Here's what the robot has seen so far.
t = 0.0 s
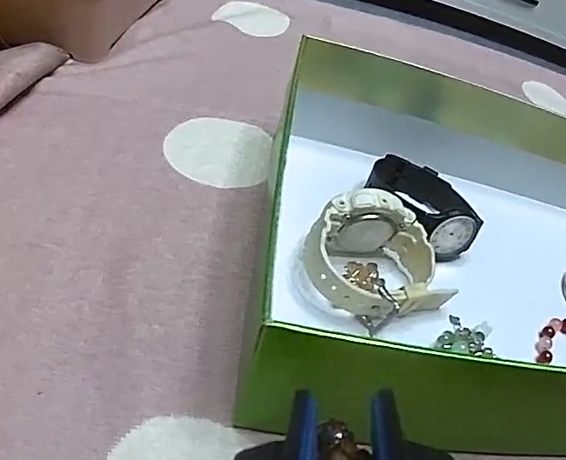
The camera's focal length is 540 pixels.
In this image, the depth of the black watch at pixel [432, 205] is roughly 29 cm.
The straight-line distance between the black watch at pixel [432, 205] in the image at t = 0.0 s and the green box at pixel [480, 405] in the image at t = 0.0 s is 14 cm.
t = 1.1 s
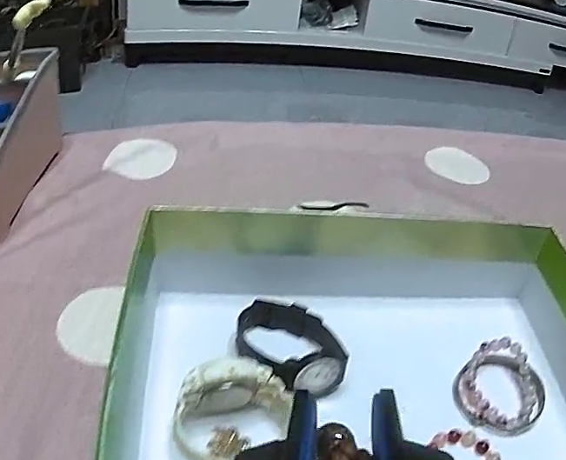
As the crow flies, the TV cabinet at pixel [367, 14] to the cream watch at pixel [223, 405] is 176 cm.
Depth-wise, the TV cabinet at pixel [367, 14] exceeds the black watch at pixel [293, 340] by 144 cm.
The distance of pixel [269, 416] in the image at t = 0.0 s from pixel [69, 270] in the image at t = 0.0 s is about 12 cm.
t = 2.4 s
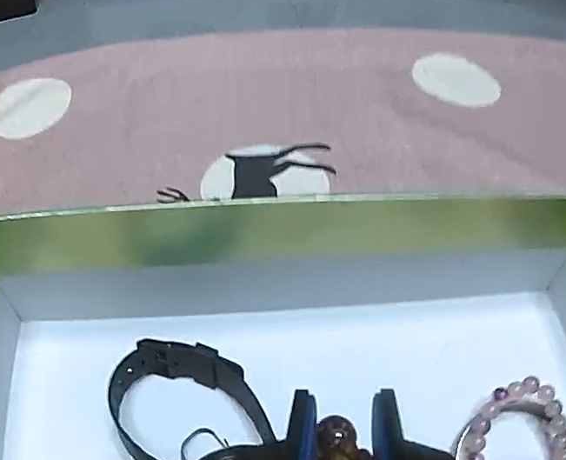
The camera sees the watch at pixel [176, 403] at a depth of 21 cm.
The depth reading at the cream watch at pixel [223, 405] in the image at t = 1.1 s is 28 cm.
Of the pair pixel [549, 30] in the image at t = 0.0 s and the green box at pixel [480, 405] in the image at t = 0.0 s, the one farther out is pixel [549, 30] in the image at t = 0.0 s.
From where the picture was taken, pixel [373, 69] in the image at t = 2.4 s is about 39 cm away.
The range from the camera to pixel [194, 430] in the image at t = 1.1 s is 28 cm.
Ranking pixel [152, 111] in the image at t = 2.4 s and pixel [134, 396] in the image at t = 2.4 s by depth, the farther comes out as pixel [152, 111] in the image at t = 2.4 s.
